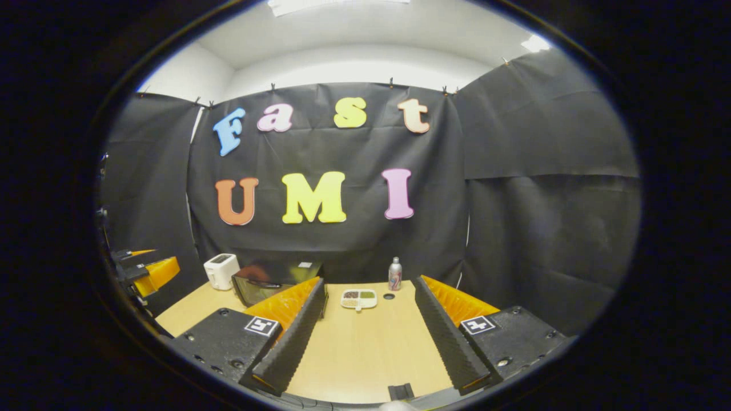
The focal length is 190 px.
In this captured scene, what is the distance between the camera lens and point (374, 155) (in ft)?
3.355

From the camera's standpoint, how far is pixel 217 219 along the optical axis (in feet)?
2.721

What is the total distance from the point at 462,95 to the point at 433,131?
1.471ft

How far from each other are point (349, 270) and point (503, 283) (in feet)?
2.873

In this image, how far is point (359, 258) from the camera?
1.014 meters

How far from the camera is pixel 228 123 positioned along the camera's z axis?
0.752 meters

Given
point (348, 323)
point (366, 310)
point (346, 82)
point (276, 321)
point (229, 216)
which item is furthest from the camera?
point (346, 82)

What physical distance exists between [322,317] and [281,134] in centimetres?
110.9

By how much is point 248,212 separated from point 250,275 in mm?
460

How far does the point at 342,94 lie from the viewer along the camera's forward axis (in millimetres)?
1012

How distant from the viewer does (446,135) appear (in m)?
1.051

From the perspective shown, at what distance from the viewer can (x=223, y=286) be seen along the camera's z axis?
63.3cm

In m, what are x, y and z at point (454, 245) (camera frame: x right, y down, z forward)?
(0.548, 0.249, 1.051)

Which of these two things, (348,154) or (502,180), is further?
(348,154)

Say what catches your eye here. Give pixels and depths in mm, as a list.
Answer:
- food tray (358, 298): 734 mm
- bottle (394, 274): 812 mm

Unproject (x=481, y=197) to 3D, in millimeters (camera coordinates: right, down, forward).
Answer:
(656, -87, 912)

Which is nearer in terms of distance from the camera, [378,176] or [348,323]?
[348,323]

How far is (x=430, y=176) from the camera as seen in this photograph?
1.051 m
